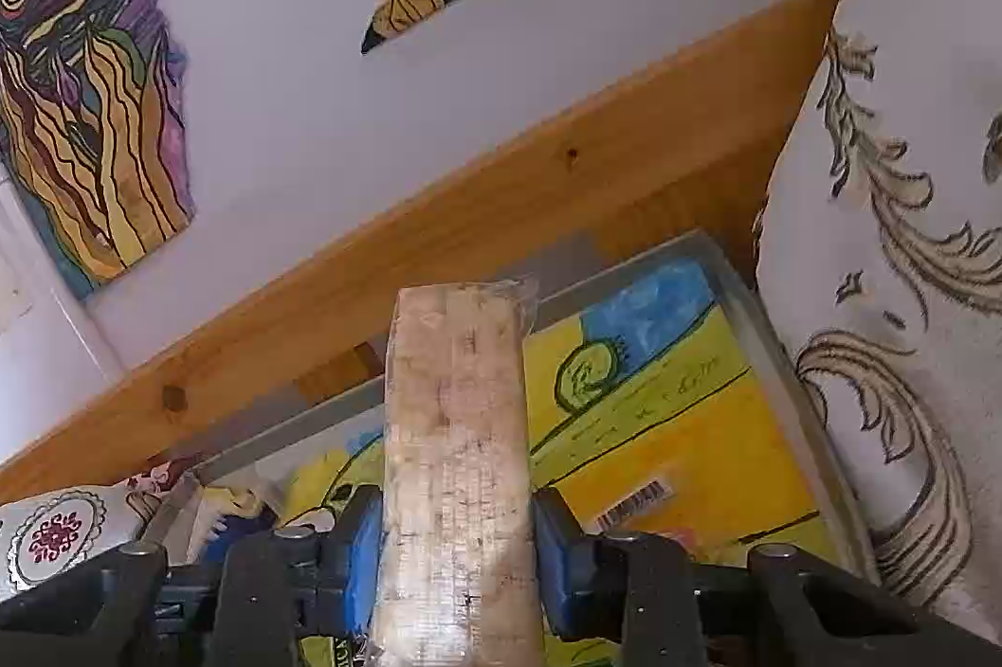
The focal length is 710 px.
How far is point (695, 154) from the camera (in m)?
0.33
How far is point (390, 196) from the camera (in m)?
0.43
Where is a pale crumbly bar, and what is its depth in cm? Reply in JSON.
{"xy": [458, 594], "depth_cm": 12.0}
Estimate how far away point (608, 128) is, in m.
0.33
